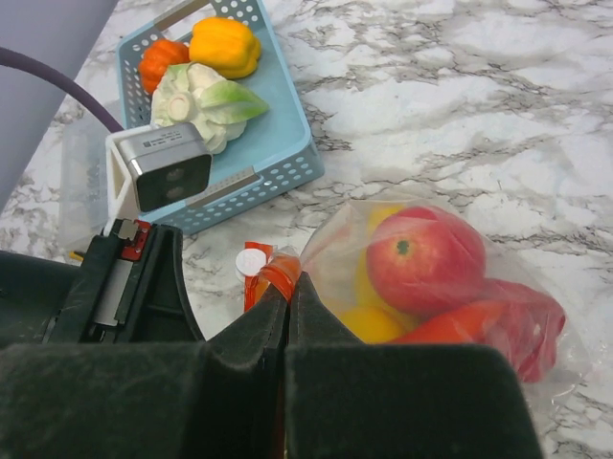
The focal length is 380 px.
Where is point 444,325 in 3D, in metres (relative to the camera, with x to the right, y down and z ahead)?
(0.095, 0.066, 0.262)

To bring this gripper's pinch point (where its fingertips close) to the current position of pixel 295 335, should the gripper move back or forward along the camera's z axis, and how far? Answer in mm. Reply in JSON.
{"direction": "back", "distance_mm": 63}

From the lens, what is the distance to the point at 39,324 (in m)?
0.15

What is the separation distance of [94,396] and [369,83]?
0.47m

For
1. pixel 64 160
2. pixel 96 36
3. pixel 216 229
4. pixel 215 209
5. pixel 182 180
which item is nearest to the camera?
pixel 182 180

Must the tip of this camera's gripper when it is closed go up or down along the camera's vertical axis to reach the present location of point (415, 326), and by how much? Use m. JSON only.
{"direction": "down", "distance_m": 0.048}

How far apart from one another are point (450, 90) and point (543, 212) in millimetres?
168

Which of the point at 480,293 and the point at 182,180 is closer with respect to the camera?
the point at 182,180

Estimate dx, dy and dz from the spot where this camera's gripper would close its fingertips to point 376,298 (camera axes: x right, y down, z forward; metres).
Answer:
(0.056, 0.030, 0.127)

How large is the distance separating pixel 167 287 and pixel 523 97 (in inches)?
15.58

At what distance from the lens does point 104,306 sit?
6.10 inches

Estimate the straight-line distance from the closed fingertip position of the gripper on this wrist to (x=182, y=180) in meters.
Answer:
0.10

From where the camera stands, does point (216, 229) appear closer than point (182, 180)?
No

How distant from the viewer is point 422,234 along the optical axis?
0.27 m

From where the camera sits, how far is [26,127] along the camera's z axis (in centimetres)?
66.2

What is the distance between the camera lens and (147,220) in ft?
1.27

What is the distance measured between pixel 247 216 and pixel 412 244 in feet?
0.77

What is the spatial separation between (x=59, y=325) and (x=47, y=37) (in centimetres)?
74.1

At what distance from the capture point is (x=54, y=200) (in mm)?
577

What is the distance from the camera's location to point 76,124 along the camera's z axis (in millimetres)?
559

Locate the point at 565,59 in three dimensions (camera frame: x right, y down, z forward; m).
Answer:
(0.266, -0.179, 0.386)

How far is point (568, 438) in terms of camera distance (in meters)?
0.29

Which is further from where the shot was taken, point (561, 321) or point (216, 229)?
point (216, 229)

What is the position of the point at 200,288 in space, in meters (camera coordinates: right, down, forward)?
(-0.127, 0.067, 0.441)

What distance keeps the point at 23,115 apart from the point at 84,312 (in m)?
0.70

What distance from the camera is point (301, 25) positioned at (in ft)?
1.72

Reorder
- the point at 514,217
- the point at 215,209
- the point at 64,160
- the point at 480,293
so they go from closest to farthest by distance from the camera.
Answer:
1. the point at 480,293
2. the point at 514,217
3. the point at 215,209
4. the point at 64,160
